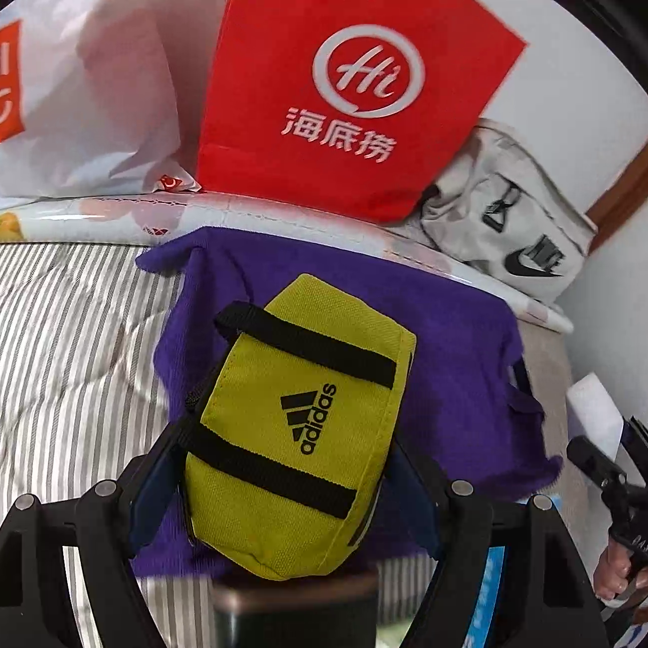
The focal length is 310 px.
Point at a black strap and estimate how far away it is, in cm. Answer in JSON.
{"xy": [322, 349], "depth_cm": 10.7}
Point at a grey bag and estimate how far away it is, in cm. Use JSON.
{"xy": [494, 212], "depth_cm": 25.7}
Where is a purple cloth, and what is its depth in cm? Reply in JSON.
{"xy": [463, 412], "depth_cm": 23.2}
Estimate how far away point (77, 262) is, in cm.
19.3
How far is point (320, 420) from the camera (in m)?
0.101
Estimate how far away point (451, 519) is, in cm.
6.2
